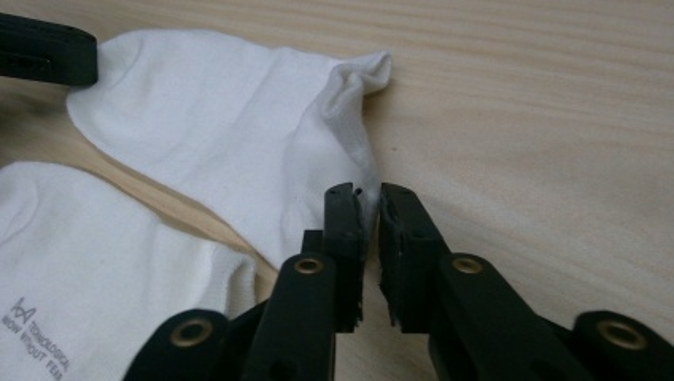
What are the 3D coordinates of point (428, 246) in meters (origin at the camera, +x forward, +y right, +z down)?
(0.072, 0.019, 0.012)

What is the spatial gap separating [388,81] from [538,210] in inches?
2.89

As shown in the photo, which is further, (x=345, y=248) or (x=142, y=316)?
(x=142, y=316)

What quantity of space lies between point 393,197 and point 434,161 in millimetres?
39

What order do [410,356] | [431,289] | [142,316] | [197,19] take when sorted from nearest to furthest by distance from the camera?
[431,289]
[410,356]
[142,316]
[197,19]

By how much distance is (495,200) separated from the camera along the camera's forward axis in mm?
112

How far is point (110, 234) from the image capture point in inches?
5.58

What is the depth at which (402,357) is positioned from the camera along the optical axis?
0.101 m

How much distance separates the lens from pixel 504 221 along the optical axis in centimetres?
10.9

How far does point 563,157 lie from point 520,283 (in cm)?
4.4

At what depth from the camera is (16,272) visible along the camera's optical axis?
14.5 cm

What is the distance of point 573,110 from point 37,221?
22.0 cm

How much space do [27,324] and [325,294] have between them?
14.7 cm

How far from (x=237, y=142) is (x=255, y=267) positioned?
0.190 ft

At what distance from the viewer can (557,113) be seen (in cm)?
11.9

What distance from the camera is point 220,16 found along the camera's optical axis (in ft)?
0.609

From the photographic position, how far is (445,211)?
4.52 inches

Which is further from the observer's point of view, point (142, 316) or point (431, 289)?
point (142, 316)

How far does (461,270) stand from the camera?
0.068 m

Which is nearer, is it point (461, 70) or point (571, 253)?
point (571, 253)

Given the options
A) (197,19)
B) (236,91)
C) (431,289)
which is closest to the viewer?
(431,289)

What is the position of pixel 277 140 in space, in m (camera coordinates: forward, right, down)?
(0.130, -0.022, -0.019)

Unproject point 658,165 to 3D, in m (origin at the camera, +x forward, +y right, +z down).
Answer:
(0.105, 0.098, -0.007)
